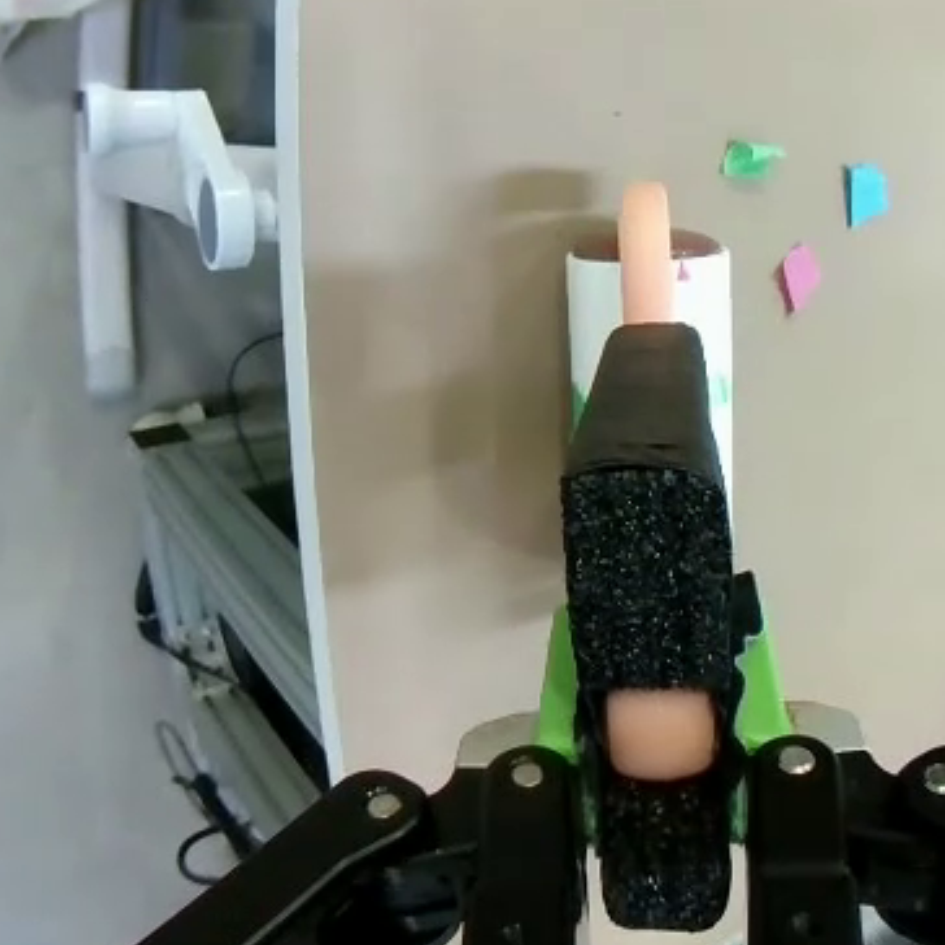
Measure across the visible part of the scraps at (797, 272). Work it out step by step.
True span ≈ 2.4 cm
Opposite edges: (797, 247), (797, 312)
Span in the image = 312 − 247 = 65 px
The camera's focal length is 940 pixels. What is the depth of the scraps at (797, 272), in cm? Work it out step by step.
Depth = focal length × true span / span in the image = 940 × 2.4 / 65 = 34.7 cm
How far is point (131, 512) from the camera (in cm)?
102.1
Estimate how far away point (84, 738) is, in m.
1.027
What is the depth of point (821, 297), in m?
0.349
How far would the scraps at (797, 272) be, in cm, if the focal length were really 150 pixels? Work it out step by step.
Depth = focal length × true span / span in the image = 150 × 2.4 / 65 = 5.5 cm
